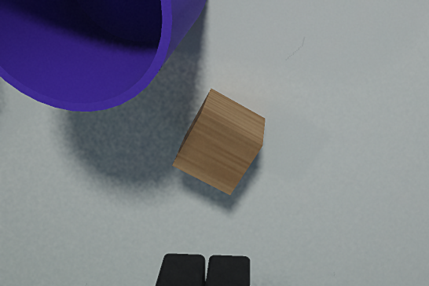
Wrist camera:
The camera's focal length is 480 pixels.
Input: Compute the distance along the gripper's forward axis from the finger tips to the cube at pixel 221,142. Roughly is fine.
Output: about 9 centimetres
